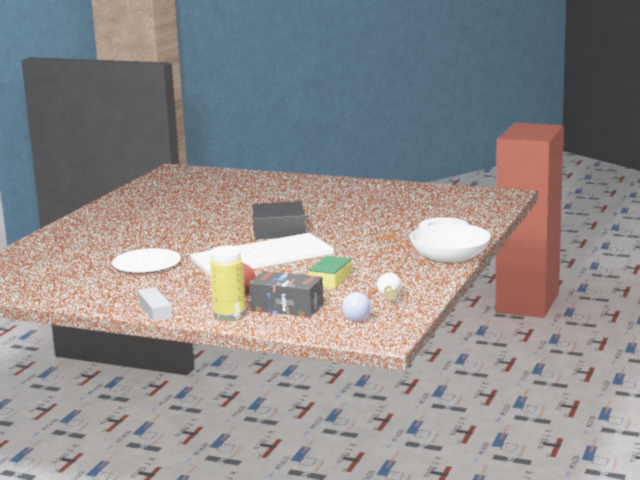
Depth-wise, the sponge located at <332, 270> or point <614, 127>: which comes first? the sponge located at <332, 270>
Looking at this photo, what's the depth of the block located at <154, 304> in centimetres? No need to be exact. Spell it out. two hundred forty-eight centimetres
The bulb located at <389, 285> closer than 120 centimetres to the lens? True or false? false
